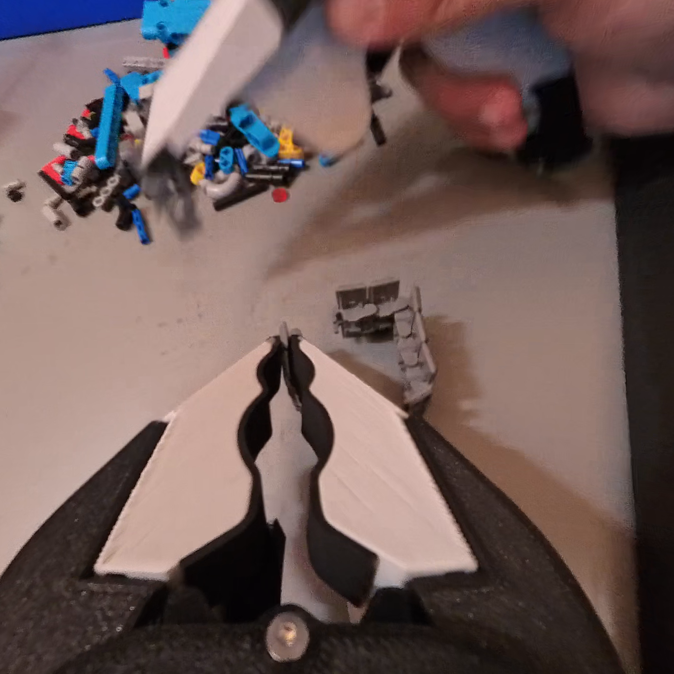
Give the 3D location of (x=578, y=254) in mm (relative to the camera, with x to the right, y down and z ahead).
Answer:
(103, -34, 192)

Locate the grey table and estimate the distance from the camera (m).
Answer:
[127,394], 0.177 m

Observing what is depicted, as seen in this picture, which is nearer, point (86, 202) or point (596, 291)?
point (596, 291)

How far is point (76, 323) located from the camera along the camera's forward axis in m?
0.198

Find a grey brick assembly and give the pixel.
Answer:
[383,322]

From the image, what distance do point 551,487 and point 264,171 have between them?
0.668ft

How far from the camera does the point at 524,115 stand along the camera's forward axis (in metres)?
0.167

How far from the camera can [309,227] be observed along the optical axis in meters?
0.213

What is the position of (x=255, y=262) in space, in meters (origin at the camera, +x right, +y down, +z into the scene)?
(-0.044, -0.037, 0.206)

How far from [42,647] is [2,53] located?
1.523ft

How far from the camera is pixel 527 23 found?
14.6 cm

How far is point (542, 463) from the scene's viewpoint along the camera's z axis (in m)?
0.152

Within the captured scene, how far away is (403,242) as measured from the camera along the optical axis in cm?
20.3

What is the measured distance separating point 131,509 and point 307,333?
12.6 centimetres

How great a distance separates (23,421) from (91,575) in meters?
0.167

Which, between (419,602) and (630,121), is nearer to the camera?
(419,602)

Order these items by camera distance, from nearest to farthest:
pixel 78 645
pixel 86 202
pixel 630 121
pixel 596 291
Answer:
1. pixel 78 645
2. pixel 630 121
3. pixel 596 291
4. pixel 86 202

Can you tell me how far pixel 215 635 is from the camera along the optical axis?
1.80 inches

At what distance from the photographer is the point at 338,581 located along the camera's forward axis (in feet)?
0.232
